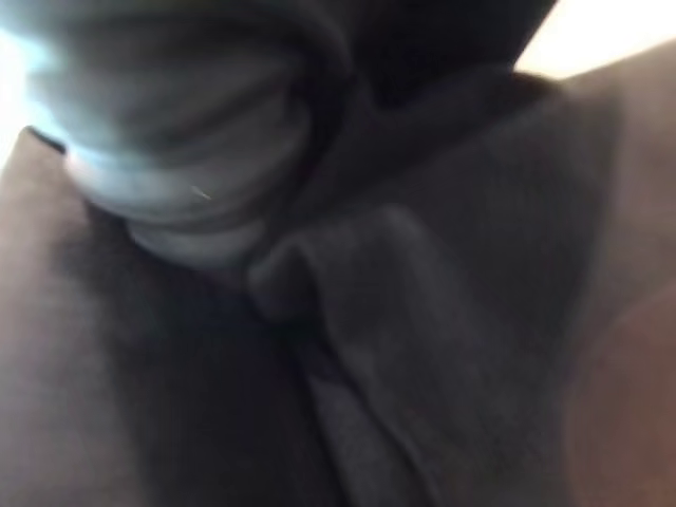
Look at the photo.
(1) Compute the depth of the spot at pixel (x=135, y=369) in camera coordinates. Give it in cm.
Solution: 7
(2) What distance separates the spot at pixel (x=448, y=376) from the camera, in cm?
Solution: 7
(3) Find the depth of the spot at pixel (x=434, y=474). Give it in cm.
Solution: 6
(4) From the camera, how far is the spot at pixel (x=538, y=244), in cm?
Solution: 7
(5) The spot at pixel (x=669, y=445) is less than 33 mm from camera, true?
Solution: No.
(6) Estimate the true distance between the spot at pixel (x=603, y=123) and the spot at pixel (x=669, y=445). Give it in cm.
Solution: 6
